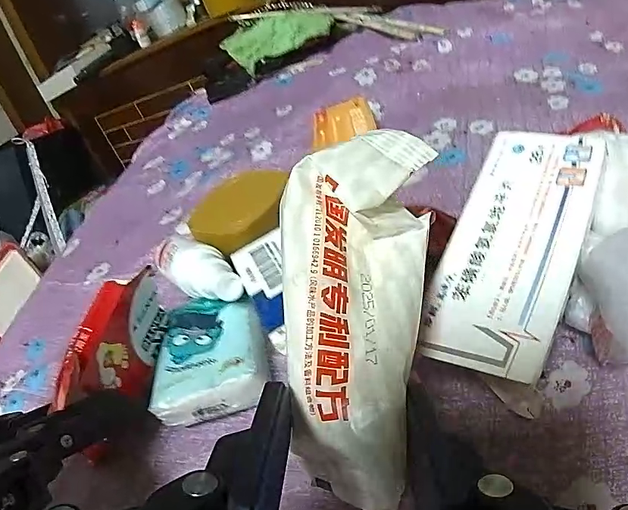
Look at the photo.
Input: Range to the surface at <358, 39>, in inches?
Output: 23
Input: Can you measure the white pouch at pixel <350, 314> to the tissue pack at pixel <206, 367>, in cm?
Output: 10
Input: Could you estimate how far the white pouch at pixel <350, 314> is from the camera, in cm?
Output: 12
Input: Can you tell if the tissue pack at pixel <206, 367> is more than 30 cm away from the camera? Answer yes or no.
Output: no
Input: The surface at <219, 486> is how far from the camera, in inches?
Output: 3
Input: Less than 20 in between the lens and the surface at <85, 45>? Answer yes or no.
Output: no
